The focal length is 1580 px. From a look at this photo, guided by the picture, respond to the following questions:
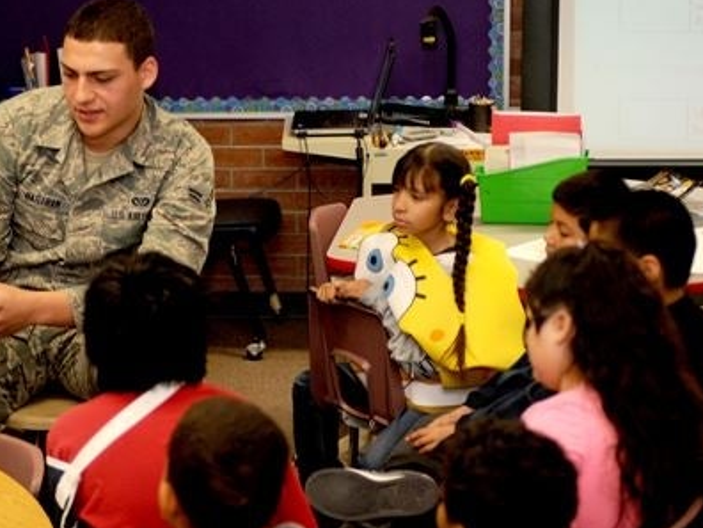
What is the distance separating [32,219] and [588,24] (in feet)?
8.31

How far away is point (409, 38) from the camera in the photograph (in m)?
5.59

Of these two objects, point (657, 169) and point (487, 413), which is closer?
point (487, 413)

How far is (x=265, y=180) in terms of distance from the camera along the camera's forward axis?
574 centimetres

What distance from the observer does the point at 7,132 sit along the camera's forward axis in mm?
3603

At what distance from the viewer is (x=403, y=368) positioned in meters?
3.34

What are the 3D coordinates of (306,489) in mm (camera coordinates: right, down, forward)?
(-77, 385, 2695)

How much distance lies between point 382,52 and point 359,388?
2.33 meters

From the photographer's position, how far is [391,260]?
340cm

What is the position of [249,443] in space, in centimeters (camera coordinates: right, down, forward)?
(-13, 23, 205)

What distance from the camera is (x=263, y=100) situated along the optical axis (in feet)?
18.5

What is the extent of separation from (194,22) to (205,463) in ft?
12.3

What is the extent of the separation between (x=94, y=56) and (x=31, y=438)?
900 millimetres

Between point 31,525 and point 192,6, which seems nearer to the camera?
point 31,525

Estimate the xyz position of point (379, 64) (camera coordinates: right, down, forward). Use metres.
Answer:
(0.10, -0.71, 5.62)

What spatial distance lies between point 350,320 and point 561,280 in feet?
3.08

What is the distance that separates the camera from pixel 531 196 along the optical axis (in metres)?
4.13

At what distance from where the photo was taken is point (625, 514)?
236 centimetres

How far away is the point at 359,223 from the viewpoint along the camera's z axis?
4.10 metres

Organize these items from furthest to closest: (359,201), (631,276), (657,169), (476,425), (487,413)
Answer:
(657,169) → (359,201) → (487,413) → (631,276) → (476,425)

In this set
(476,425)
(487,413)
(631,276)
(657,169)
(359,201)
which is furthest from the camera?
(657,169)

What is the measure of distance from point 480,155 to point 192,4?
4.86 ft

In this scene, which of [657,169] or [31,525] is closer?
[31,525]
